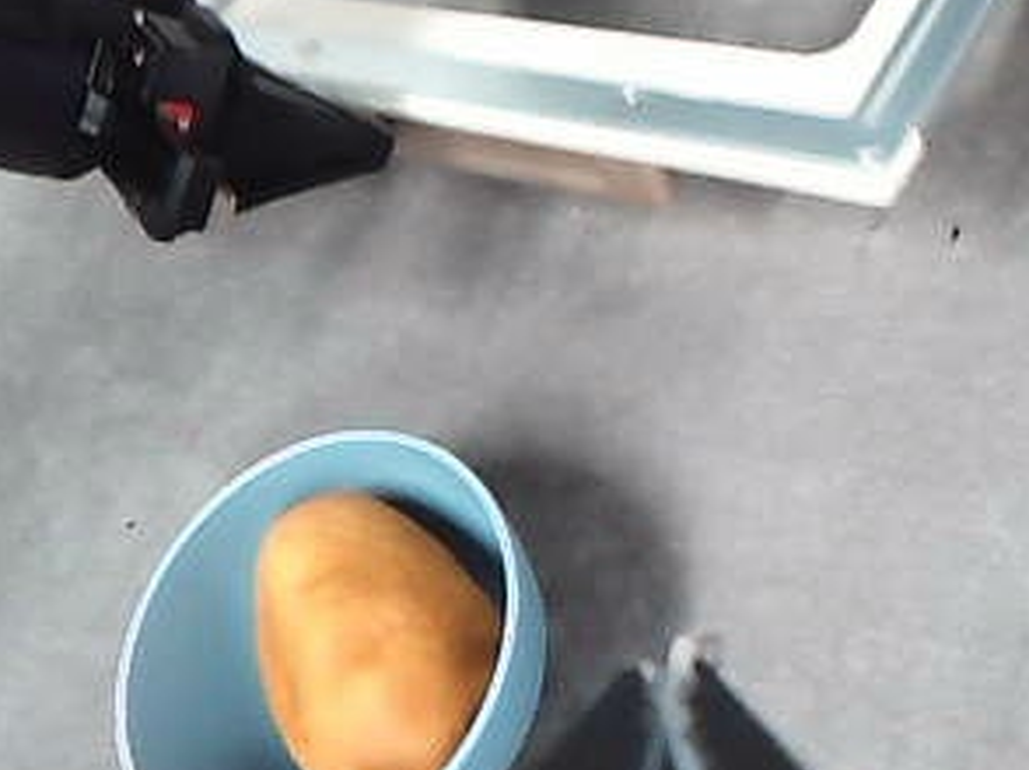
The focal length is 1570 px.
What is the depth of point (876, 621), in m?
0.41
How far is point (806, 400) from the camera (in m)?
0.45
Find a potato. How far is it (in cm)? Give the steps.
Position in the image: (376, 631)
Edges: (289, 748), (431, 535)
Apparent span = sqrt((431 - 289)^2 + (748 - 535)^2) = 256 px
Real span ≈ 6.5 cm
Distance = focal length * real span / apparent span = 1570 * 6.5 / 256 = 39.9 cm
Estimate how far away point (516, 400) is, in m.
0.49
